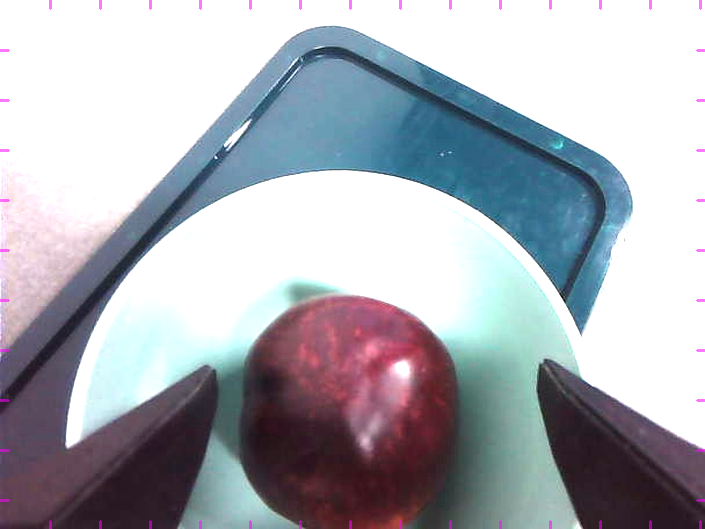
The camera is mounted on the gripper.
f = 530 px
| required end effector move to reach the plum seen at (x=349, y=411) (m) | left by 0.008, down by 0.007 and back by 0.003 |
